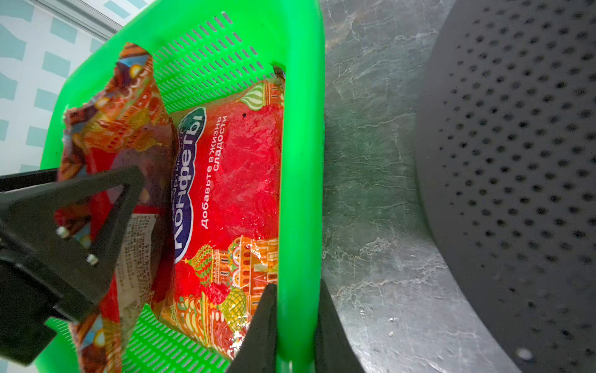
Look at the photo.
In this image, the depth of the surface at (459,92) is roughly 7.9 cm.
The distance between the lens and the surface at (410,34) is 15.4 cm.
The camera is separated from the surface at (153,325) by 19.9 cm.
